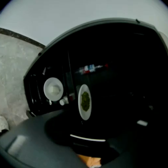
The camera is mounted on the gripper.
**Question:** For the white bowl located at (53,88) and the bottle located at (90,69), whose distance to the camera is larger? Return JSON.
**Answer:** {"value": "bottle"}

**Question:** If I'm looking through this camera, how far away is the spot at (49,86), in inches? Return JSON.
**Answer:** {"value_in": 10.4}

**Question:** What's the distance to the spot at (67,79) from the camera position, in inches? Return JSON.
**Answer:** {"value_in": 17.8}

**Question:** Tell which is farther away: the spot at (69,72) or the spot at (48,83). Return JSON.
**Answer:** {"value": "spot at (69,72)"}

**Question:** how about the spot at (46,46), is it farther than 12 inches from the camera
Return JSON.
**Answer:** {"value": false}

